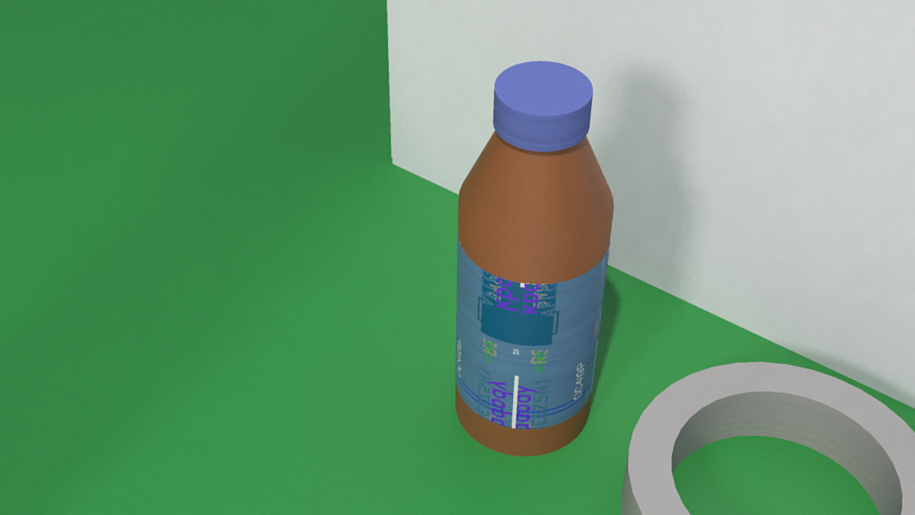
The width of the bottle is 0.049 m.
